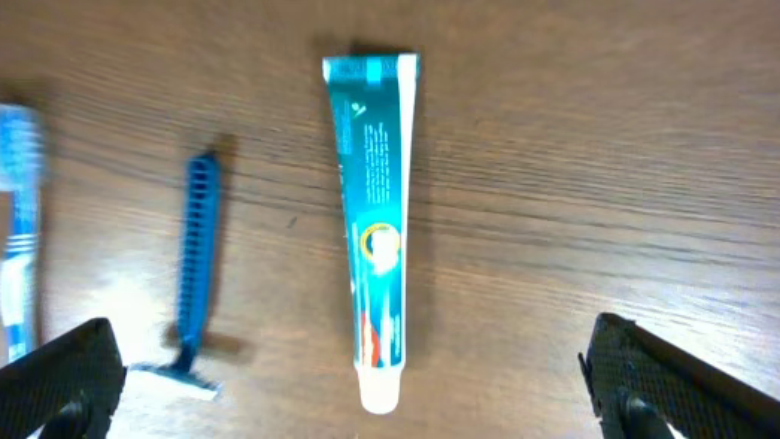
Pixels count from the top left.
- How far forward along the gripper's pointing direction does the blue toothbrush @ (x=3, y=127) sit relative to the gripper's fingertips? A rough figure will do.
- Roughly 5 in.
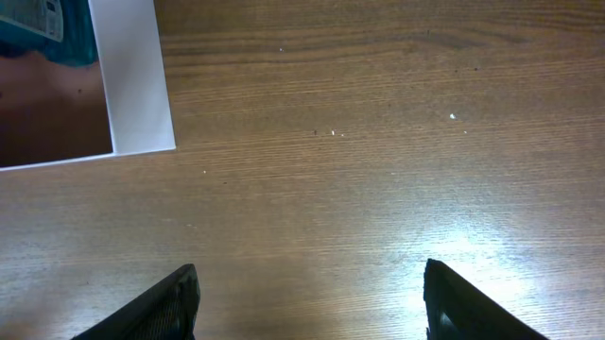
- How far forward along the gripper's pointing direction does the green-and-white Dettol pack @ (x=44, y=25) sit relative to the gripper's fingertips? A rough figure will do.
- Roughly 7 in.
